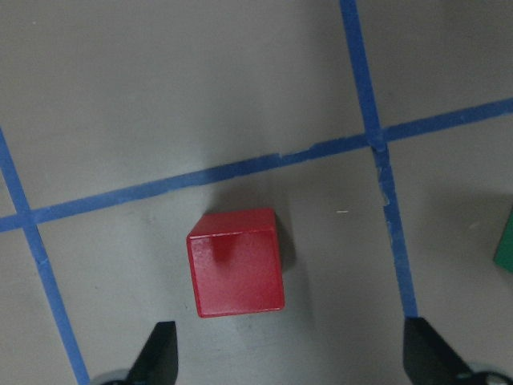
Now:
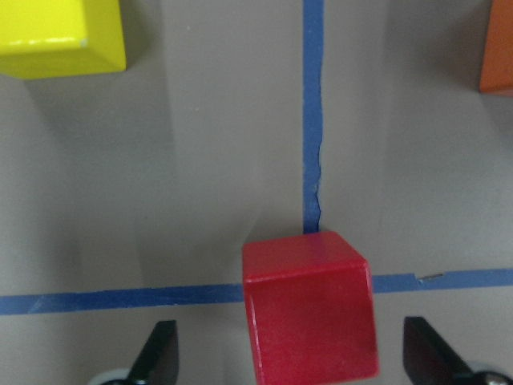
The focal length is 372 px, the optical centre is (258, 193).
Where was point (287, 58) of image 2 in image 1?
out of view
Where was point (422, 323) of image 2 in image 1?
on the gripper
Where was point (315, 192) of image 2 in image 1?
out of view
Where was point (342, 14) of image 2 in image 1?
out of view
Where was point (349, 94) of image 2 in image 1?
out of view
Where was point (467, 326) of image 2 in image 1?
out of view
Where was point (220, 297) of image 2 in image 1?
out of view
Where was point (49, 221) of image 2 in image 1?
out of view
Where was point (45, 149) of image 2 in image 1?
out of view
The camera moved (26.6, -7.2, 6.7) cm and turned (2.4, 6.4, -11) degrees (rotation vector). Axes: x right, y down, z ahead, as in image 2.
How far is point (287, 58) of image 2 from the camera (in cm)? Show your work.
Same point in image 1: out of view, so can't triangulate
Estimated depth ≈ 17.4 cm
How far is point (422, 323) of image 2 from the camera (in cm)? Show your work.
Same point in image 1: it moves with the camera, so can't triangulate
Estimated depth ≈ 13.6 cm
